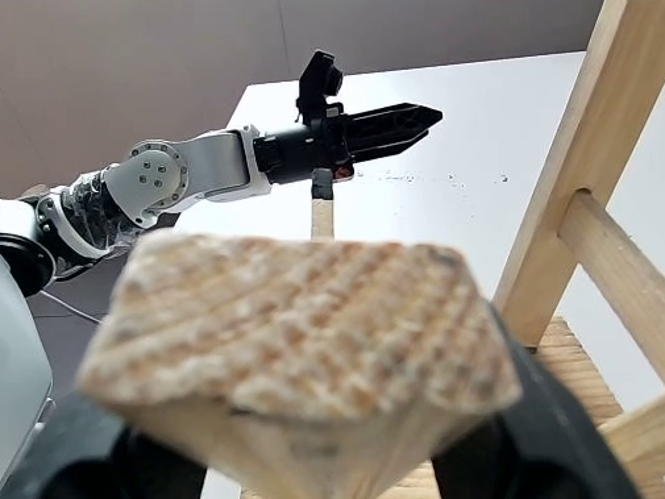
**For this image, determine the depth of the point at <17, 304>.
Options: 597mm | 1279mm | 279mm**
279mm

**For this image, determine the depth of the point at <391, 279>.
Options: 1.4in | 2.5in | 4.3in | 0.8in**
2.5in

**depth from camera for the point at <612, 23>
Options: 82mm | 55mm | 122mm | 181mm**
181mm

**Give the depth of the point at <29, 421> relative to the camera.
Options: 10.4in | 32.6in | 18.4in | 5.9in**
10.4in

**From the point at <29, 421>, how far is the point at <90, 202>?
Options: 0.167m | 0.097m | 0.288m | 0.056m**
0.167m

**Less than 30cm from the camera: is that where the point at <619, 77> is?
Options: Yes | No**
Yes

